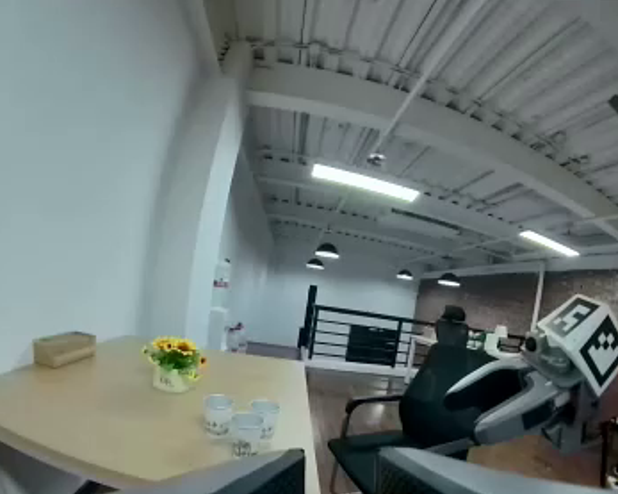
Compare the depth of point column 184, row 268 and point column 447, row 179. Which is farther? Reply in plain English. Of the pair point column 184, row 268 and point column 447, row 179, the one farther out is point column 447, row 179.
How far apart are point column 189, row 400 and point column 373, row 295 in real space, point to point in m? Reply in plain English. distance from point column 189, row 400 to point column 373, row 295 is roughly 4.34 m
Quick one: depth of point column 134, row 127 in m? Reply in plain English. The depth at point column 134, row 127 is 1.23 m.
